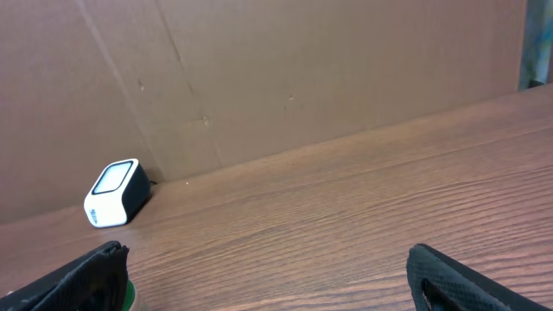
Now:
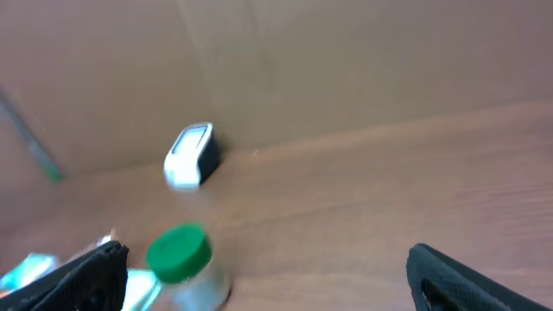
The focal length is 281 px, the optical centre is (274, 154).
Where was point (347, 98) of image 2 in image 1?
[275, 123]
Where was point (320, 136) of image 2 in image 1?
[253, 161]
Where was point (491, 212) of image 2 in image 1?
[400, 217]
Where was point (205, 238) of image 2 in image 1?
hidden
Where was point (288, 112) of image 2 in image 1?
[219, 140]
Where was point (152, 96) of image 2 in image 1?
[69, 130]
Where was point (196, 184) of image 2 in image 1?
[123, 222]
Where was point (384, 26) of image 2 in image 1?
[300, 57]
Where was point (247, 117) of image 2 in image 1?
[177, 147]
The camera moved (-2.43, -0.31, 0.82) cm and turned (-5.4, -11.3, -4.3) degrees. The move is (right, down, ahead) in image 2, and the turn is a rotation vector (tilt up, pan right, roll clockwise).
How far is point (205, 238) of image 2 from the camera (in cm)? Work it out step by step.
Match in image 1: hidden, so can't triangulate
Estimated depth ≈ 29.4 cm
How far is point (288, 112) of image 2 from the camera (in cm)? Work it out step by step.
Match in image 1: (219, 140)
Lens distortion: small
Without the rotation = (219, 140) rotated by (5.4, 11.3, 4.3) degrees = (277, 112)
Shift in x = 277 − 288 = -11 px
Pixels from centre = 277 − 274 = 3 px
Depth = (focal length × move right − pixels from centre × move ahead) / shift = (281 × (-2.43) − 3 × 0.82) / (-11) = (-682.83 − 2.46) / (-11) = -685.29 / (-11) = 62.3 cm
